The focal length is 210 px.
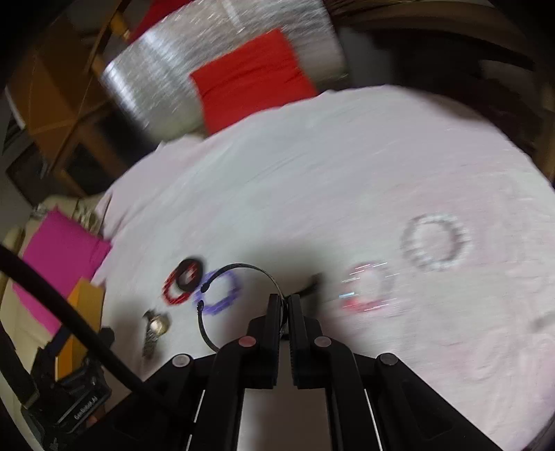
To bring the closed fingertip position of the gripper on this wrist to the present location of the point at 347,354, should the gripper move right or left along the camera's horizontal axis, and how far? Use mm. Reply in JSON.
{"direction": "right", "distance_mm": 23}

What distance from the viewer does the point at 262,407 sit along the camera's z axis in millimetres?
133

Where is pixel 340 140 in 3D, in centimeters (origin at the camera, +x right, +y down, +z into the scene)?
(9.2, -16.4, 29.8)

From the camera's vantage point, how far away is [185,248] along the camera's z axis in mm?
288

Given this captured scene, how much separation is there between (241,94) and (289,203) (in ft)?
1.921

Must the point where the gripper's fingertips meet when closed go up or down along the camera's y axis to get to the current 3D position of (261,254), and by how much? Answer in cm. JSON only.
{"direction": "up", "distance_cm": 2.6}

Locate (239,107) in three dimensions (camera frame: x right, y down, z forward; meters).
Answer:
(-0.140, -0.456, 0.593)

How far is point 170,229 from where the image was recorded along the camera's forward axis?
340 mm

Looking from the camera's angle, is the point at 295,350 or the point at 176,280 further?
the point at 176,280

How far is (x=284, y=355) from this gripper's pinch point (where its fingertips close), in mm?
58

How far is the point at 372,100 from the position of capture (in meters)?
0.360

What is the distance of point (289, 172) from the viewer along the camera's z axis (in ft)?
0.952

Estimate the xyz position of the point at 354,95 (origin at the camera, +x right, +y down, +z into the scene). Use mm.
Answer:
(180, -365, 407)

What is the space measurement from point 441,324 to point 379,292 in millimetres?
60

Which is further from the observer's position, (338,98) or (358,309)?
(338,98)

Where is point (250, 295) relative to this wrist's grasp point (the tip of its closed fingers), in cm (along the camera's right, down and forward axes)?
(-3.0, 1.2, 6.9)

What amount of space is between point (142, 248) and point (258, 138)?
0.331 meters

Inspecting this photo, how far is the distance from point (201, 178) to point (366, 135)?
0.330 metres

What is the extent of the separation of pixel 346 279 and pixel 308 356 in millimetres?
109

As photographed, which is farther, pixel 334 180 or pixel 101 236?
pixel 101 236

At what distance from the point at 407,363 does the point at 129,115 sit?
49.09 inches

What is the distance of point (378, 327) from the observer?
139 millimetres

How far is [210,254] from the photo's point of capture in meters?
0.256

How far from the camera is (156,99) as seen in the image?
68.3 centimetres

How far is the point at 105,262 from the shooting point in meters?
0.449

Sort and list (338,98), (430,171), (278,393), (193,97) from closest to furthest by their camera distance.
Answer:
(278,393) → (430,171) → (338,98) → (193,97)

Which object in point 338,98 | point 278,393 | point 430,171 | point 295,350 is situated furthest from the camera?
point 338,98
